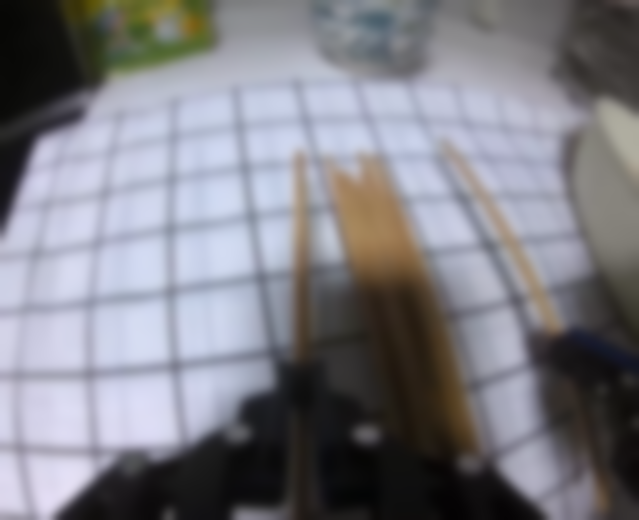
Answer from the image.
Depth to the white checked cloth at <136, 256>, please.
I'd estimate 16.8 centimeters.
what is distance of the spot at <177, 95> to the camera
Its depth is about 25.7 centimeters.
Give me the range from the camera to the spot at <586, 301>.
About 18.8 centimeters.
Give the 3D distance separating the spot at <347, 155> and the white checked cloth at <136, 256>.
14.9 centimeters or so.
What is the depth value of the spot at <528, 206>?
22.5 centimeters.
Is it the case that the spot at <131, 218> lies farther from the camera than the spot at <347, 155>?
no
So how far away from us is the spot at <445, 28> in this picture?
Looks like 35.4 centimeters.
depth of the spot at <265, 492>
About 6.4 centimeters.
